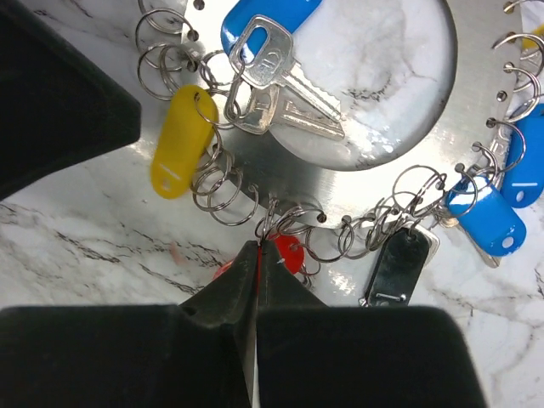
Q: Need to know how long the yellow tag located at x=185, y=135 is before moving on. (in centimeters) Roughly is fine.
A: about 5cm
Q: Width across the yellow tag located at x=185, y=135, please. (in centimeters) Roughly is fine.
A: about 2cm
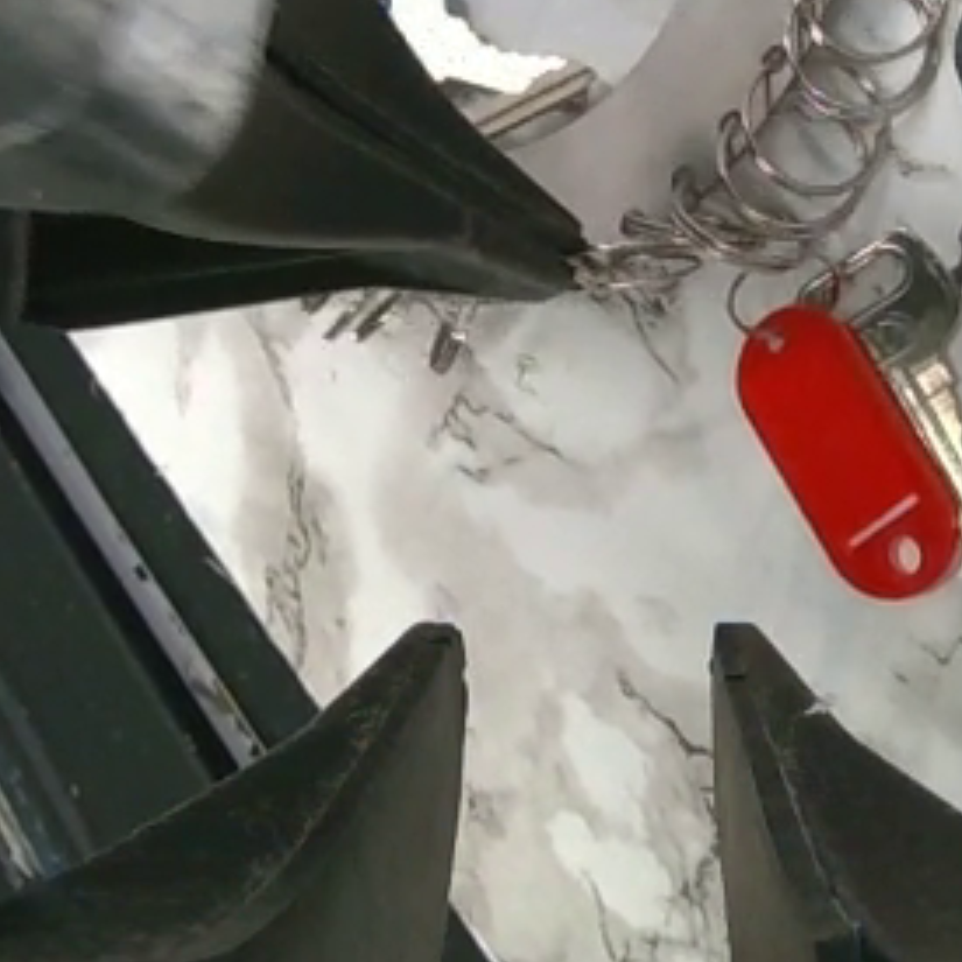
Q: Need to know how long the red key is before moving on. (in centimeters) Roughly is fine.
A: about 5cm
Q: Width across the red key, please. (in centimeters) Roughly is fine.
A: about 2cm
